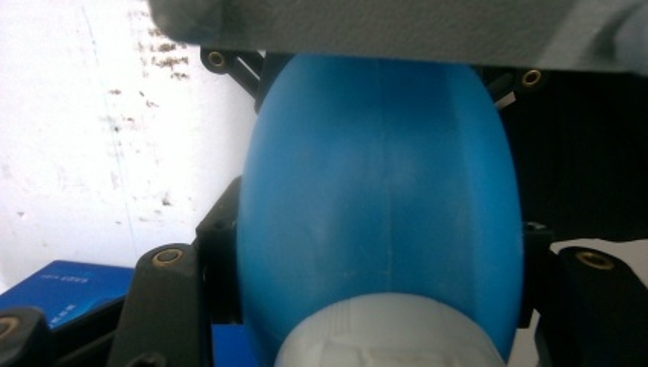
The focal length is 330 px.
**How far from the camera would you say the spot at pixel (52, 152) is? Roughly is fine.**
I'd estimate 30 cm.

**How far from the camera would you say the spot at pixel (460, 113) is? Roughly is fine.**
I'd estimate 7 cm.

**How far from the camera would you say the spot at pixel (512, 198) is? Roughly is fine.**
I'd estimate 7 cm.

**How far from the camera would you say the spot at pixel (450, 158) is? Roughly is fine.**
I'd estimate 6 cm.

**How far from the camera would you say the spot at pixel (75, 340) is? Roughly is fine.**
I'd estimate 7 cm.

